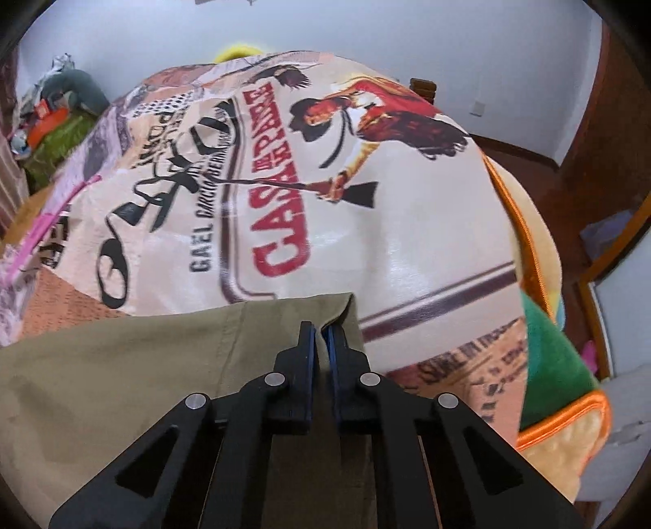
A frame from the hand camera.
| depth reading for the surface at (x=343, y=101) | 0.188 m. |
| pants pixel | (x=143, y=358) |
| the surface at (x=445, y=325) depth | 0.106 m. |
